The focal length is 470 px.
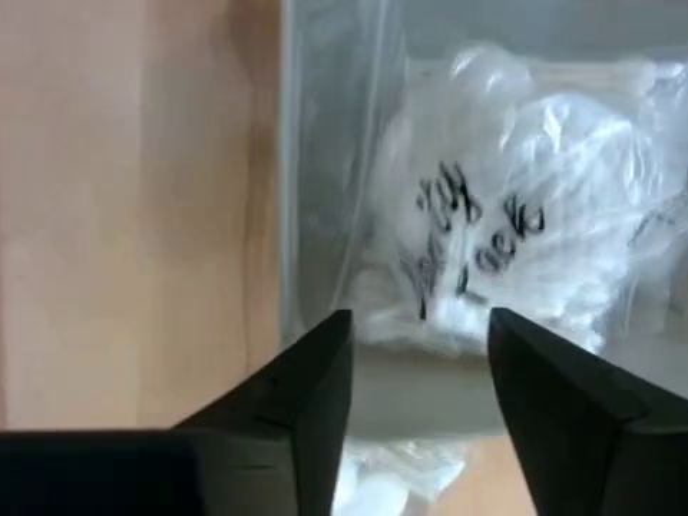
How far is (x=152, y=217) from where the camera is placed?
17.4cm

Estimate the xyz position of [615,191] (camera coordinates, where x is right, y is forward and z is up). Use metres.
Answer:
(0.086, 0.139, 0.021)

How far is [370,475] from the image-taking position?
19.1 cm

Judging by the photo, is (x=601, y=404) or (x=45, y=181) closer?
(x=601, y=404)

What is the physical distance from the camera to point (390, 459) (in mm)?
190

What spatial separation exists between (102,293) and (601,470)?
0.561ft

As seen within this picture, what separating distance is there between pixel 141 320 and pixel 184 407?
41 mm

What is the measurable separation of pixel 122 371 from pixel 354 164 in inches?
4.71

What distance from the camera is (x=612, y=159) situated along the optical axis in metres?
0.136

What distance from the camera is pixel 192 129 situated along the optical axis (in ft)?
0.551

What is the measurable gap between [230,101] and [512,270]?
0.112m

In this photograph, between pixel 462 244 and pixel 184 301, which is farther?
pixel 184 301

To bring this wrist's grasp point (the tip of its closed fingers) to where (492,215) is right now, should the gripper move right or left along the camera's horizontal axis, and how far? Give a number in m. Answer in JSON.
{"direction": "right", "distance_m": 0.021}

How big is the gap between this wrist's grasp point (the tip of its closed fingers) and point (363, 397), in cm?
2.6

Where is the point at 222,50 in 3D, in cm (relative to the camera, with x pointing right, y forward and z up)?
(-4.1, 16.3, 7.1)

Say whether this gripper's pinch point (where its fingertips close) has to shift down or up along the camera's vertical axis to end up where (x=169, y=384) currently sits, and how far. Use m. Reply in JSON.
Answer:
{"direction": "down", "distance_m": 0.032}

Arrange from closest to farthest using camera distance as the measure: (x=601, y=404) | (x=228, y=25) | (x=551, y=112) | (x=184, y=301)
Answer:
(x=601, y=404) → (x=551, y=112) → (x=228, y=25) → (x=184, y=301)

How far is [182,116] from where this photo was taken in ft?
0.547

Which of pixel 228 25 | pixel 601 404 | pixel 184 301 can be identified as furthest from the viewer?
pixel 184 301

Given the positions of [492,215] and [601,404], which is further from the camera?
[492,215]

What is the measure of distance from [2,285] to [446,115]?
0.533ft

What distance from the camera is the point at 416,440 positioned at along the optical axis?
4.41 inches

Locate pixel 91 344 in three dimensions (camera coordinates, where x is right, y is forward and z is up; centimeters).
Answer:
(-9.4, 18.3, -3.2)

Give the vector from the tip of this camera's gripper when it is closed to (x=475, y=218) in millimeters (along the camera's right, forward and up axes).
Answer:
(16, 19, 29)

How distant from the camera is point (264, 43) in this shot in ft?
0.537

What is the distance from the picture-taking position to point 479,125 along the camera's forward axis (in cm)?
12.6
